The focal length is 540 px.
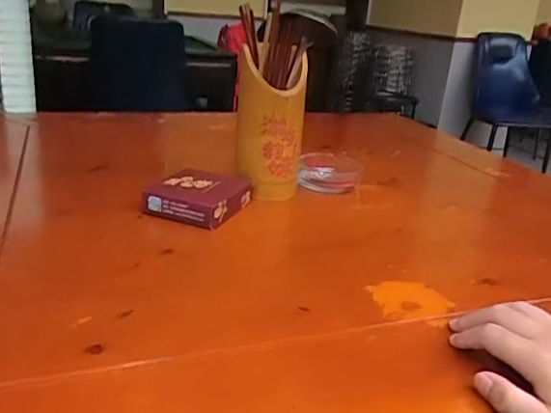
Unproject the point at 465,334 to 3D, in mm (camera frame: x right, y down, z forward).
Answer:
(154, 104, 435)

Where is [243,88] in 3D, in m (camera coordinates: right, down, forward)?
(-0.043, -0.159, 0.718)

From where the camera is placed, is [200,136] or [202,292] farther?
[200,136]

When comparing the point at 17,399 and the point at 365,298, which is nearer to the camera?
the point at 17,399

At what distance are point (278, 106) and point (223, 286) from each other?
27.1cm

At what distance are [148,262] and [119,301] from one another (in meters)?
0.07

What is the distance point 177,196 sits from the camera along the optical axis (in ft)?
2.14

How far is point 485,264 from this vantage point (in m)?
0.59

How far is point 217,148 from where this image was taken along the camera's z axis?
1.11 m

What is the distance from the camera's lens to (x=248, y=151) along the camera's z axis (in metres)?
0.73

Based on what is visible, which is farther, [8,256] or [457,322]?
[8,256]

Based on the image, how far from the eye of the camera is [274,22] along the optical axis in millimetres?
616

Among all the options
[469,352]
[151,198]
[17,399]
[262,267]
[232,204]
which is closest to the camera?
[17,399]

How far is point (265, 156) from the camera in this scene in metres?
0.72

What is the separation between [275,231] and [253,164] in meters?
0.13

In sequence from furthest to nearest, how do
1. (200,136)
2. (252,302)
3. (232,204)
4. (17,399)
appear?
(200,136) → (232,204) → (252,302) → (17,399)

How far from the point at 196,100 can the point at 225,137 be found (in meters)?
1.79

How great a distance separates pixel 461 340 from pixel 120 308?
11.44 inches

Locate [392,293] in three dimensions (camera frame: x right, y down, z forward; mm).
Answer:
(115, 86, 526)

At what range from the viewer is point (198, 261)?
1.823 feet

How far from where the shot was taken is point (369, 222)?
0.71 metres

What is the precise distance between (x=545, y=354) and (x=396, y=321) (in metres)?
0.13

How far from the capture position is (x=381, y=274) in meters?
0.57
